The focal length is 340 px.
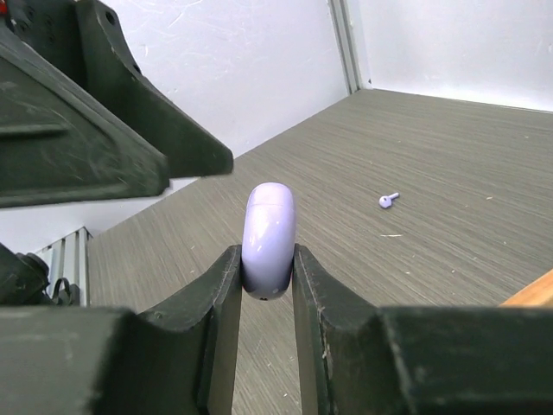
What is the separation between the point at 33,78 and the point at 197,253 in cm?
41.5

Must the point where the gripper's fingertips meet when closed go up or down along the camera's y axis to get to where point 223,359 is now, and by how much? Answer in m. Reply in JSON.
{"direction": "down", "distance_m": 0.022}

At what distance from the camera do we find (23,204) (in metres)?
0.109

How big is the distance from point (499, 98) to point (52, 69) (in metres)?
0.659

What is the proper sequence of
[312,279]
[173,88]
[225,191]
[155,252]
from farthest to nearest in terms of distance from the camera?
[173,88], [225,191], [155,252], [312,279]

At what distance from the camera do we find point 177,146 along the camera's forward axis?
17.8 centimetres

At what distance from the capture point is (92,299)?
49.6 cm

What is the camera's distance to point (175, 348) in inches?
1.92

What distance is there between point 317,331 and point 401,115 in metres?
0.652

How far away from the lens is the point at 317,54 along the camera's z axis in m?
0.783

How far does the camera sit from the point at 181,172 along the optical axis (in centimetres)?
18.0

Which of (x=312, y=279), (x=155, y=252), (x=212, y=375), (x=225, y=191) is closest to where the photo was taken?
(x=212, y=375)

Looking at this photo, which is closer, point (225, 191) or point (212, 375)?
point (212, 375)

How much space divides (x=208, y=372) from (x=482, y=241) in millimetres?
362

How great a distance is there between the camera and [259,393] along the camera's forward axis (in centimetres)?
30.1

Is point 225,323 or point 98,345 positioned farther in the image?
point 225,323

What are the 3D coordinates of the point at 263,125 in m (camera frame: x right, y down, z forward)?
(-0.018, -0.198, 0.787)

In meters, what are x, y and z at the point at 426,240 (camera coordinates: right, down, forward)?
(0.172, 0.033, 0.376)

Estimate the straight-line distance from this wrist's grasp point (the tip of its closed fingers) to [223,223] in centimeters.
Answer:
40.1

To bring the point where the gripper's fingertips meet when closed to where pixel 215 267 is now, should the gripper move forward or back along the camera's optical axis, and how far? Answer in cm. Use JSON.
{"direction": "back", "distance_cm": 3.6}

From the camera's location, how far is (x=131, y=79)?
17.7 cm

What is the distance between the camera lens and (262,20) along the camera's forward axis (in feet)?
2.291

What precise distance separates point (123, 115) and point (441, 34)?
627 mm

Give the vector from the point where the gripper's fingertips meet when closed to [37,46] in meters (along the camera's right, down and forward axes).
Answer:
(-0.105, -0.094, 0.005)

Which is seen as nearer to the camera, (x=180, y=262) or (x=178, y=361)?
(x=178, y=361)

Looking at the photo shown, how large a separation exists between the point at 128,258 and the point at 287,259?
0.496 m

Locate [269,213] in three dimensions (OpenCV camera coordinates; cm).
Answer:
(-0.1, 0.1, 12.5)
